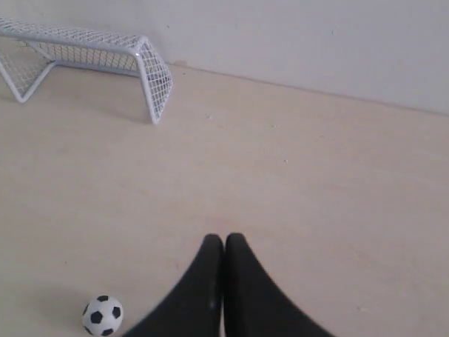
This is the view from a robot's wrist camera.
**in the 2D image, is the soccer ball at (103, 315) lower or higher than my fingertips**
Lower

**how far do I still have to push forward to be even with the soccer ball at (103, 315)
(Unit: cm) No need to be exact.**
15 centimeters

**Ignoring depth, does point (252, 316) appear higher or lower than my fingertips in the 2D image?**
Lower

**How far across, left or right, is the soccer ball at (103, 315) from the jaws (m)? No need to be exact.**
Left: 0.11 meters

